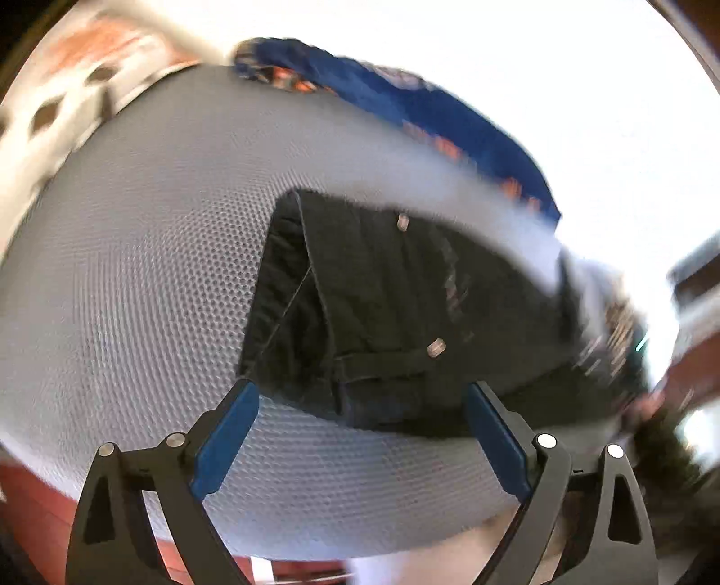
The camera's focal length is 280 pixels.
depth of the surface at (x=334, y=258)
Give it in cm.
19.6
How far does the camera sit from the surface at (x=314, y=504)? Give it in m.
0.127
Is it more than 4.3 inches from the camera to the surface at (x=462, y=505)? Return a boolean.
True
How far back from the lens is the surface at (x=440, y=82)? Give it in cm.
36.5
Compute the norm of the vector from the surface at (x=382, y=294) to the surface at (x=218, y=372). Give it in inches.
4.9
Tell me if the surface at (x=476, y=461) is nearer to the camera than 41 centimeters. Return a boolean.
True
